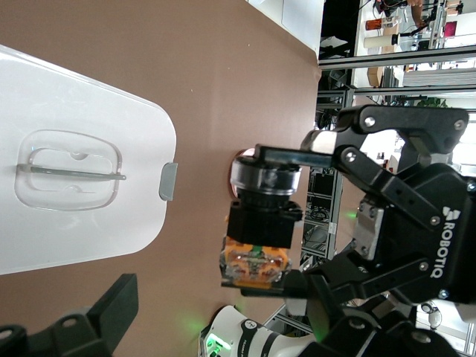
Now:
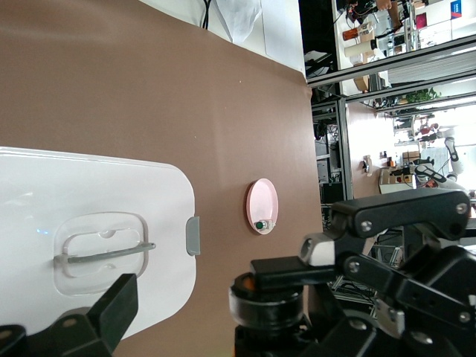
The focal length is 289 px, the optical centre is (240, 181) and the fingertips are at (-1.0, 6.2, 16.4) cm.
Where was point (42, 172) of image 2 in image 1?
[16, 74]
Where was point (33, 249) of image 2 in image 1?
out of view
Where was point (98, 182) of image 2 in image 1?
[76, 101]
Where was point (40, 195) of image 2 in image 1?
[10, 98]
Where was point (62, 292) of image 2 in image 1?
[21, 201]
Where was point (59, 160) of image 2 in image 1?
[36, 67]
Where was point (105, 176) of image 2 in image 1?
[84, 97]
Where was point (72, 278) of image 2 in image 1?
[35, 190]
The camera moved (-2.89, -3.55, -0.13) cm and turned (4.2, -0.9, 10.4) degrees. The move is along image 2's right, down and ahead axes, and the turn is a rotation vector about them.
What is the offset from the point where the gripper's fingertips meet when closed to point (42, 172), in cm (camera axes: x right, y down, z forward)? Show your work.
Same point in image 1: (16, 74)
Lens distortion: small
Corrected for the turn = (16, 74) rotated by (-4.2, 0.9, -10.4) degrees = (14, 139)
Disparity in y = 139 - 172 = -33 px
Pixels from centre = 139 - 181 = -42 px
Depth = (focal length * move down - pixels from centre * move ahead) / disparity = (289 * (-3.55) - (-42) * (-0.13)) / (-33) = (-1025.95 - 5.46) / (-33) = -1031.41 / (-33) = 31.3 cm
Right of the camera: about -21.7 cm
Down from the camera: about -1.1 cm
Offset = (right, down, depth) - fingertips = (-21.7, -1.1, 31.3) - (-1.0, 6.2, 16.4) = (-20.7, -7.3, 14.9) cm
Between the fingers? no
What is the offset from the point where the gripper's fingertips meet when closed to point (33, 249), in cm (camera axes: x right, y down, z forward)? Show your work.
Same point in image 1: out of view, so can't triangulate
Depth: about 29.5 cm
Right of the camera: about -21.4 cm
Down from the camera: about 7.0 cm
Offset = (right, down, depth) - fingertips = (-21.4, 7.0, 29.5) - (-1.0, 6.2, 16.4) = (-20.4, 0.8, 13.1) cm
Between the fingers? no
